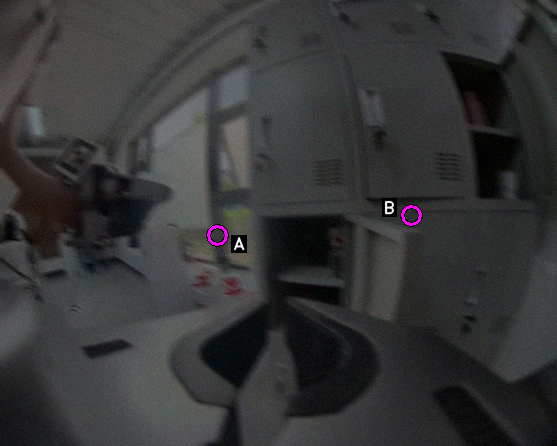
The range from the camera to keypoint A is one hundred fifty-seven centimetres.
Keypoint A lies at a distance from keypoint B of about one hundred fifty-eight centimetres.
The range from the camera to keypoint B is thirty centimetres.
